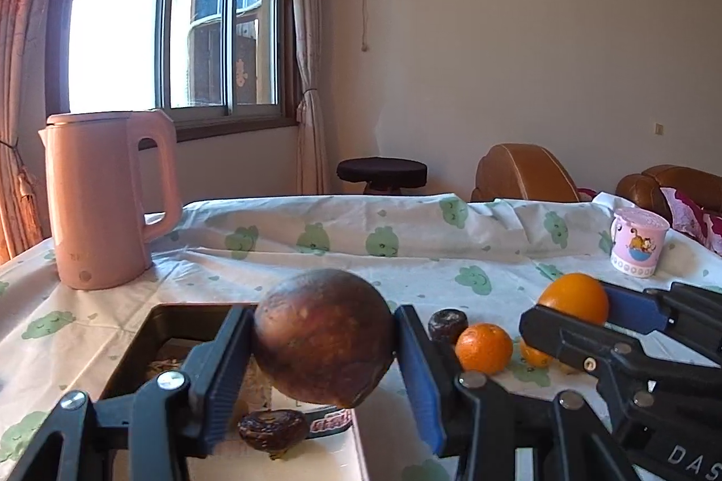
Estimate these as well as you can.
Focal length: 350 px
### If you removed whichever of the pink kettle or the brown fruit seen at (324, 330) is further left in the image, which would remain?
the brown fruit

### If you swept your gaze across the photo from one side edge to the other, which edge, right or left, should you start from to reach the pink kettle as late as possible?
right

### Does a band rising from the image's bottom edge touch the dark wrinkled fruit seen at (274, 432) before it touches the brown fruit seen at (324, 330)?
yes

### If a ripple spread out evenly in all directions from the camera, which object would it pass second, the brown fruit seen at (324, 330) or the pink kettle?
the pink kettle

### Sorting items by how far they are from the camera, closest first, does the dark wrinkled fruit seen at (274, 432) come after the pink kettle?
no

### Working up from the photo's lower edge, would the brown fruit seen at (324, 330) be met later than the pink kettle?
no

